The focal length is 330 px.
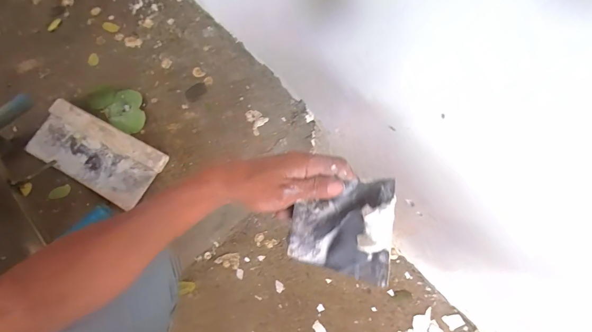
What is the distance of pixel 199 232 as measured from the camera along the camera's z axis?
639mm

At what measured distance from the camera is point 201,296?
25.97 inches

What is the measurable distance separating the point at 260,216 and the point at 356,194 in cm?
40.6

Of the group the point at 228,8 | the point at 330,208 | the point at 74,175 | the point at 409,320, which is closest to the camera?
the point at 330,208

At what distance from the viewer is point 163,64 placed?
2.078 feet

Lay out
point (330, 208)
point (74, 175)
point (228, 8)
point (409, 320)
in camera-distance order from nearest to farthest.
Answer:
point (330, 208) < point (74, 175) < point (409, 320) < point (228, 8)

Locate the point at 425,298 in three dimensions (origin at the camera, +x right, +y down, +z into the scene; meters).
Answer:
(0.257, 0.263, 0.654)

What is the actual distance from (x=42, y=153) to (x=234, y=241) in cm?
38.3

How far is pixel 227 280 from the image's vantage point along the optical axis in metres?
0.671

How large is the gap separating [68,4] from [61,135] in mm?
301

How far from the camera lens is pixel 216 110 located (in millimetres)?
604

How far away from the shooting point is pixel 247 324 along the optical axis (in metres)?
0.646

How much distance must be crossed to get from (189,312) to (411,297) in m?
0.441

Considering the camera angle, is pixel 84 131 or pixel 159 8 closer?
pixel 84 131

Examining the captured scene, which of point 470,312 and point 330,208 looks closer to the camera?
point 330,208

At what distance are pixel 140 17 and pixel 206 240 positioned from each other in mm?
473

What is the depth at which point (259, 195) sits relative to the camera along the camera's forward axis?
30.6 centimetres

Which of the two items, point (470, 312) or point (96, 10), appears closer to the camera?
point (470, 312)

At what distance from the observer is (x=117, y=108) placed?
60.7cm

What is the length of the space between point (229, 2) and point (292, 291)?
3.164ft

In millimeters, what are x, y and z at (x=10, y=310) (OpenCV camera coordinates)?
(-246, 124, 283)

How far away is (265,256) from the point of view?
68.6 cm

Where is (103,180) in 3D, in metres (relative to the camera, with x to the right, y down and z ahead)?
(-0.327, 0.024, 0.560)
